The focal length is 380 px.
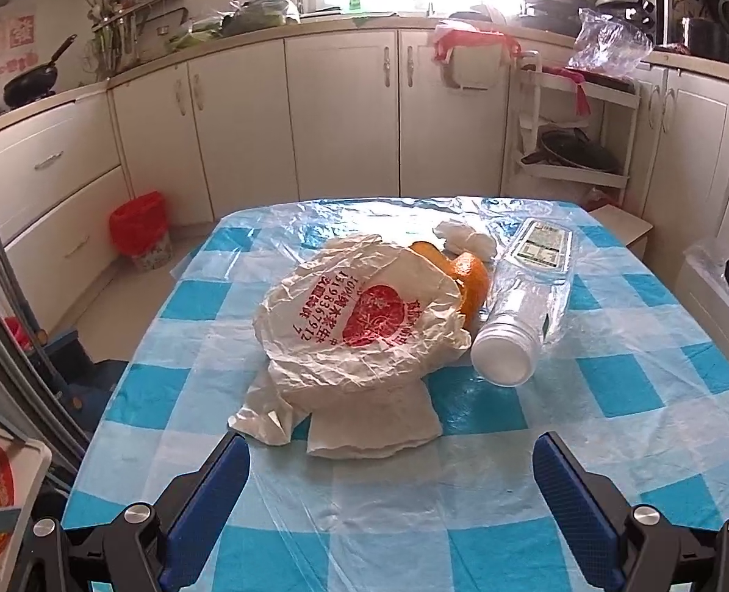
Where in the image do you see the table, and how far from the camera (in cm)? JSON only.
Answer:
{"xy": [391, 546], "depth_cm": 14.1}

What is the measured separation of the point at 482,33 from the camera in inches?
33.14

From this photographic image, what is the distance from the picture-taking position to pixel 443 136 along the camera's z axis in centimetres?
115.8

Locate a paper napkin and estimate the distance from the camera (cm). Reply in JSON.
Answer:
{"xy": [369, 427], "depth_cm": 19.0}

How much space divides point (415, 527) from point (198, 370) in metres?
0.176

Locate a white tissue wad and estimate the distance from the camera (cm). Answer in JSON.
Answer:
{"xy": [462, 236], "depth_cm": 35.1}

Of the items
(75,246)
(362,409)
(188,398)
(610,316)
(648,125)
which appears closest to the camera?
(362,409)

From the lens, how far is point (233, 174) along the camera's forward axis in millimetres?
1274

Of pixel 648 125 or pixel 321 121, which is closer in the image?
pixel 648 125

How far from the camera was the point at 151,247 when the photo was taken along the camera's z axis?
4.004 ft

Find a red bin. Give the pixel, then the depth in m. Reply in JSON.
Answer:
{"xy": [142, 229], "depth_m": 1.165}

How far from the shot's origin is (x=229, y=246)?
387 millimetres

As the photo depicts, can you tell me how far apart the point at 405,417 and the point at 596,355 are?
0.150m

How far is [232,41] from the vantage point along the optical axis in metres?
0.992

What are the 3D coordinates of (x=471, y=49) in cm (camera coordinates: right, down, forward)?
(28.7, -71.8, 87.8)

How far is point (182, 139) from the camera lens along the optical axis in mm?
1191

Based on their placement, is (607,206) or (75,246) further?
(75,246)

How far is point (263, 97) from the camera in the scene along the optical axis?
1.116 metres

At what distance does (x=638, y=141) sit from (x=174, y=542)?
4.209 feet

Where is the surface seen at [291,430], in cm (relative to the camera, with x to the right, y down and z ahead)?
(-4.0, 7.2, 19.2)

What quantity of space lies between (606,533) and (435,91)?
125.7 centimetres
